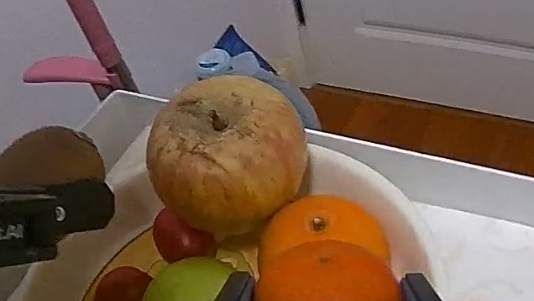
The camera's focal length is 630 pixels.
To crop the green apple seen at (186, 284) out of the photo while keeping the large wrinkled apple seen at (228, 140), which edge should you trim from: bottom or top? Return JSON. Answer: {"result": "bottom"}
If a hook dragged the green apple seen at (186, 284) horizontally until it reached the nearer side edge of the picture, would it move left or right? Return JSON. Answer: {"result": "left"}
